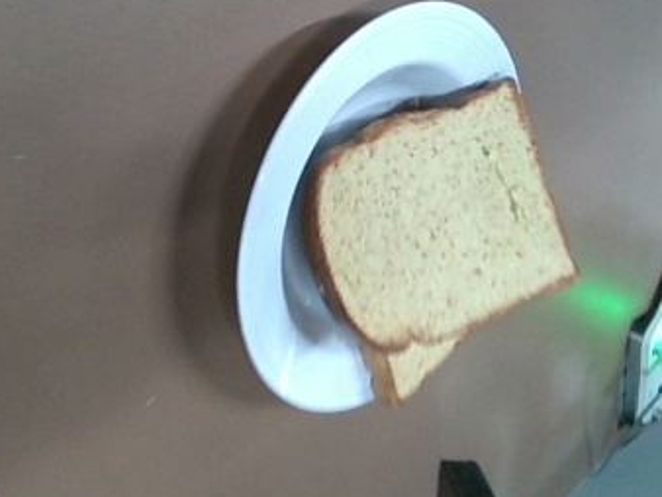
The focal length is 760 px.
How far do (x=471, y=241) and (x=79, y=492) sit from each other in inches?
8.72

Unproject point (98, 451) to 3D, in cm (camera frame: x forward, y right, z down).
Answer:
(34.6, -10.7, 9.3)

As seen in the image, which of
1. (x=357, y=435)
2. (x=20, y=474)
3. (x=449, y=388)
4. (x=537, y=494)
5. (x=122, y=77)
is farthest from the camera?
(x=537, y=494)

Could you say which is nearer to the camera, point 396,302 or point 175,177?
point 175,177

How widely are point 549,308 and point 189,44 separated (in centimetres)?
44.4

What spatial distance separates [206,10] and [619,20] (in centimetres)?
38.1

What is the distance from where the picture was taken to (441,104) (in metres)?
0.412

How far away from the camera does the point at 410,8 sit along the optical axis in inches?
13.47

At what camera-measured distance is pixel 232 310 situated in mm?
380

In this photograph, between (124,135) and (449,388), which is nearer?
(124,135)

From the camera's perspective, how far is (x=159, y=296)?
13.44 inches

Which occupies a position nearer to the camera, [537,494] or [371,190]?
[371,190]

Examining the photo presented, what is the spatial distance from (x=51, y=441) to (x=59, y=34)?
17.5cm

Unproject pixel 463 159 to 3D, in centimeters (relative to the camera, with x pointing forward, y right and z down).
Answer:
(38.3, 6.5, -4.5)

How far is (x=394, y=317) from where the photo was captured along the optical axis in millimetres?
362

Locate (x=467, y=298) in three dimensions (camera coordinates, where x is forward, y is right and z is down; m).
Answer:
(0.380, 0.066, 0.024)

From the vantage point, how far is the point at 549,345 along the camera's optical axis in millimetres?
683

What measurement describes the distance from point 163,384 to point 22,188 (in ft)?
0.423

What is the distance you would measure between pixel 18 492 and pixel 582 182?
47.4 centimetres

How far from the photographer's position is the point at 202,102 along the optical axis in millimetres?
322

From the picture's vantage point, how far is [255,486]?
44.2 centimetres

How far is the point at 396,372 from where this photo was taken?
1.371ft

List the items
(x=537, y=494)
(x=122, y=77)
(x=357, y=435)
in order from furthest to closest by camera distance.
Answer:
1. (x=537, y=494)
2. (x=357, y=435)
3. (x=122, y=77)
